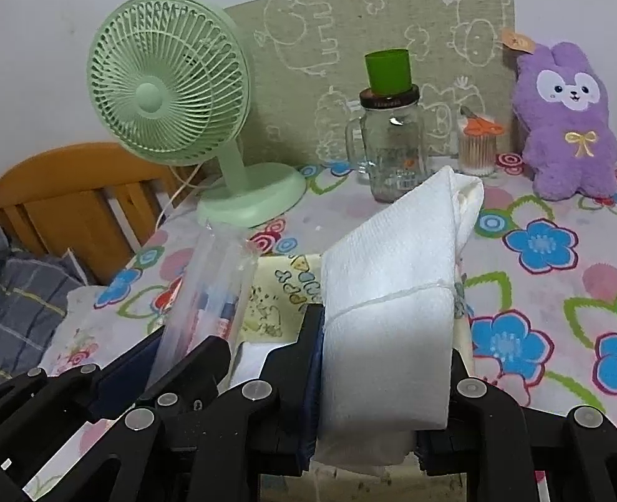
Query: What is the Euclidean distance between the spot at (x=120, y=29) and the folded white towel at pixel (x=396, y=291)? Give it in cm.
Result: 41.8
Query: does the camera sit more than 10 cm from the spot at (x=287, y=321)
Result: Yes
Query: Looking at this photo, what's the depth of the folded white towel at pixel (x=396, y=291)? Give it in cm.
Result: 8.8
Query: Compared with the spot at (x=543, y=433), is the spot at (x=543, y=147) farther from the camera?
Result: Yes
